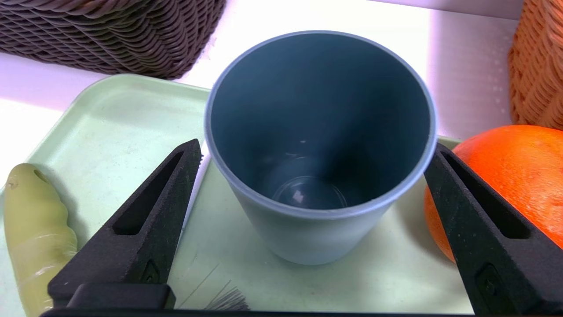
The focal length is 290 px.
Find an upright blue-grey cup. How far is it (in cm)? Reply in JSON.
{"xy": [318, 145], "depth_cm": 14.5}
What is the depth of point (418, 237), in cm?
17.2
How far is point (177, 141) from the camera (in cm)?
21.2
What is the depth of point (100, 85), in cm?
23.1
